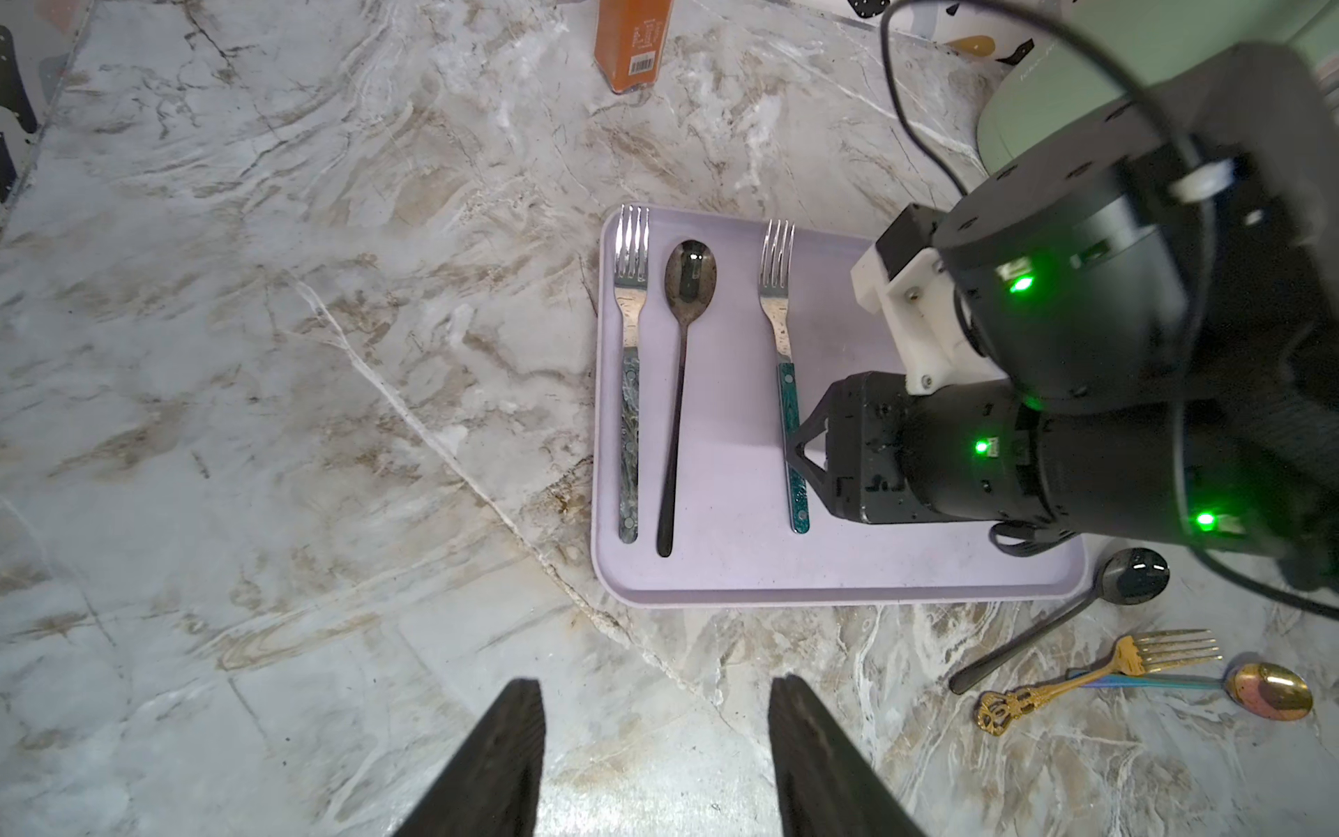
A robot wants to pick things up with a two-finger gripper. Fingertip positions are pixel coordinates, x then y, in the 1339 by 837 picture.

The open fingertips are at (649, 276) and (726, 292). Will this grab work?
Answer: Yes

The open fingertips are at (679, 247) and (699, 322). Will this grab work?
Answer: No

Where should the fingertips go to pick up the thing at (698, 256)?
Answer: [[650, 278], [726, 290]]

